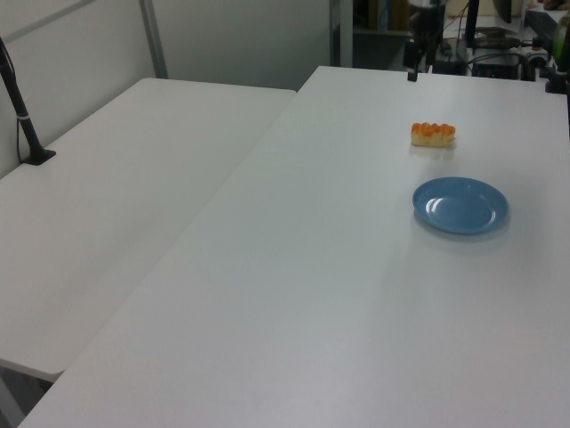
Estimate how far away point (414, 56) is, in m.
1.17
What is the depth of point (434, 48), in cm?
126.3
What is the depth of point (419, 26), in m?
1.16
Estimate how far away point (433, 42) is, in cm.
124.1
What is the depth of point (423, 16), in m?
1.15
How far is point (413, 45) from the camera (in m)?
1.16
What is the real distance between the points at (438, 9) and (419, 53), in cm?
10.0
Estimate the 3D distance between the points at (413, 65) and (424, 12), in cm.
11.0
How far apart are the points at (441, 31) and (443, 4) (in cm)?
9.9
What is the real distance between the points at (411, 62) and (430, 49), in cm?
11.5
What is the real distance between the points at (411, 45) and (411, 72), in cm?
6.9
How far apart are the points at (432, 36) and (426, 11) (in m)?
0.08
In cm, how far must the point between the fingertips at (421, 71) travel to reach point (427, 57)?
4.6
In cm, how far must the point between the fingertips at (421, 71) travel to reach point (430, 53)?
5.1
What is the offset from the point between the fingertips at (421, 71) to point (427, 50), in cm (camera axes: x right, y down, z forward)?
1.6, -5.2, 0.6
